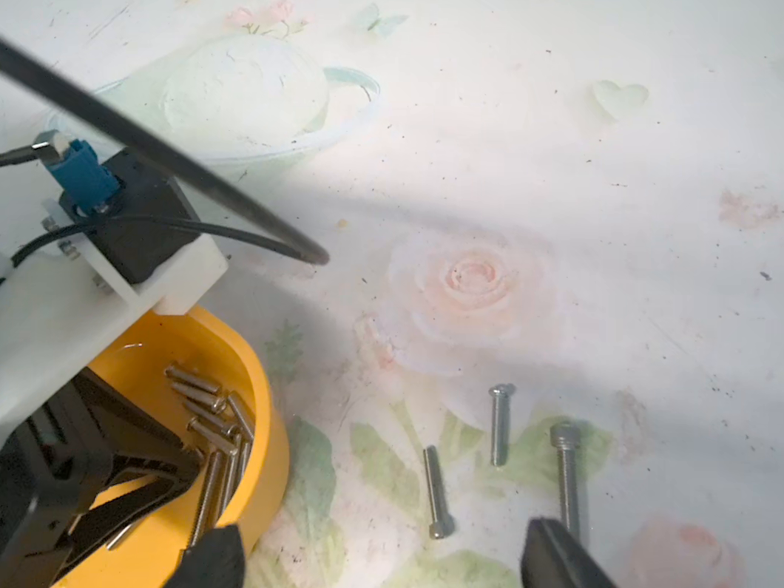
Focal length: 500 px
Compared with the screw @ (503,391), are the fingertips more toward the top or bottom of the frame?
bottom
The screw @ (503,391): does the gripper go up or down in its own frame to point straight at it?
down
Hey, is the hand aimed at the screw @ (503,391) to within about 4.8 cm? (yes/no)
no
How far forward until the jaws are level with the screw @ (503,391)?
12.9 cm
